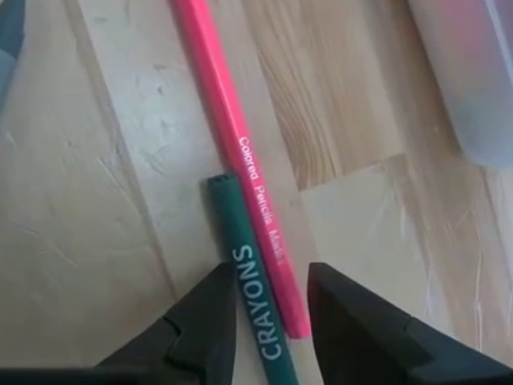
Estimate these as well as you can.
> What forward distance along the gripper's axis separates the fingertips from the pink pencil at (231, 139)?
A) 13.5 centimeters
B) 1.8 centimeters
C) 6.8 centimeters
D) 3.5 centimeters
B
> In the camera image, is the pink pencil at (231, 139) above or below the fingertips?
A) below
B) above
B
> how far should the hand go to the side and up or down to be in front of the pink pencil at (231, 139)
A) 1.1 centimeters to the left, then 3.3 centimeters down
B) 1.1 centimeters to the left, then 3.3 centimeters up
B
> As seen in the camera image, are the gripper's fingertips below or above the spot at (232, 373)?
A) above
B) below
A
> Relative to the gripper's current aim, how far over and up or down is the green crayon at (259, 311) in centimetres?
0.3 centimeters to the left, then 1.1 centimeters down
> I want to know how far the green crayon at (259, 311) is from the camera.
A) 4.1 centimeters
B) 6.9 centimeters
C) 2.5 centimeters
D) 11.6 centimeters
D
